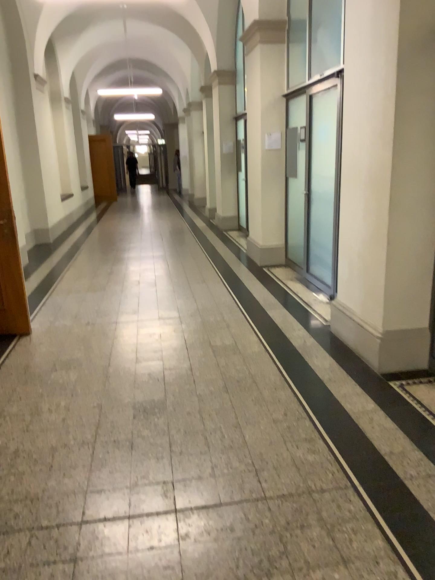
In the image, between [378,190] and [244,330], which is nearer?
[378,190]

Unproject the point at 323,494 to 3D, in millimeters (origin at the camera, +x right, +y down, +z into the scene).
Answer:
(472, 920, 2174)

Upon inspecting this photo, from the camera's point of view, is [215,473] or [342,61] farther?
[342,61]

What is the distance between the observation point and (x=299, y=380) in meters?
3.28

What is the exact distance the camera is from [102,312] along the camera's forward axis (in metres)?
4.74

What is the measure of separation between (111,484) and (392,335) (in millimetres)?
2039

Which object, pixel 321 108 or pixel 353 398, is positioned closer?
pixel 353 398

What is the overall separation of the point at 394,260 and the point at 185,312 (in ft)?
7.07

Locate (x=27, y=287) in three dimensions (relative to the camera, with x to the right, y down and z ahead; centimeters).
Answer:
(-192, -1, 489)

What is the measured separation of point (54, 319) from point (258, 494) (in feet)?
10.1

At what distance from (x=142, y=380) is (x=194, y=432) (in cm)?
78

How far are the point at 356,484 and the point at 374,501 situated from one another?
0.12 metres

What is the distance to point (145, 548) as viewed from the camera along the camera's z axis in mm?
1910

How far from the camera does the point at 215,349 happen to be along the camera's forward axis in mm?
3854

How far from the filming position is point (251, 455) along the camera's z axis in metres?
2.47

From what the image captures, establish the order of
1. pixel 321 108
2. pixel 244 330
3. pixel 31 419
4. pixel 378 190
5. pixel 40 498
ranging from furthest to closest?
1. pixel 321 108
2. pixel 244 330
3. pixel 378 190
4. pixel 31 419
5. pixel 40 498

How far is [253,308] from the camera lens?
481 centimetres

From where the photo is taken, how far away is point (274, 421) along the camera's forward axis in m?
2.78

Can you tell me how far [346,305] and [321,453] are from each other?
162 cm

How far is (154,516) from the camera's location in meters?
2.08

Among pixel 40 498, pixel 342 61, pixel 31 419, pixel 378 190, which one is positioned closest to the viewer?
pixel 40 498

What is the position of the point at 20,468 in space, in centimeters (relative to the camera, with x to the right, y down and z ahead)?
(-100, 91, 245)

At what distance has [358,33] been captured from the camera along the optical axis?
3.12m
